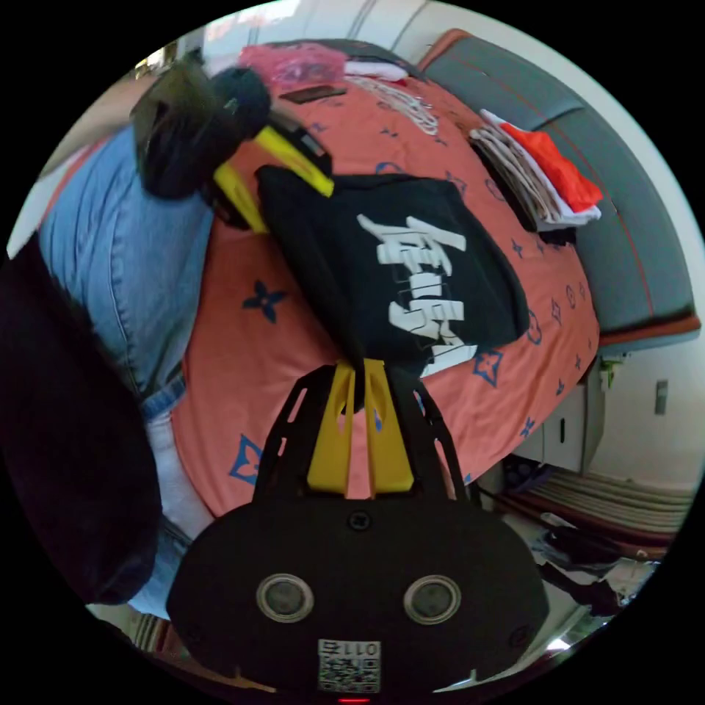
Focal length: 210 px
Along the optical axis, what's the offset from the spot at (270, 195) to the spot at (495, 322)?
9.3 cm.
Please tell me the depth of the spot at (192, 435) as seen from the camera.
22.2 cm.
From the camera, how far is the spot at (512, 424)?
34.0 cm.
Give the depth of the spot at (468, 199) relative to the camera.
37.0 cm.
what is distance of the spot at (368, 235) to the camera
25.9 cm.
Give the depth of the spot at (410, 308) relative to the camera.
27.6 cm.
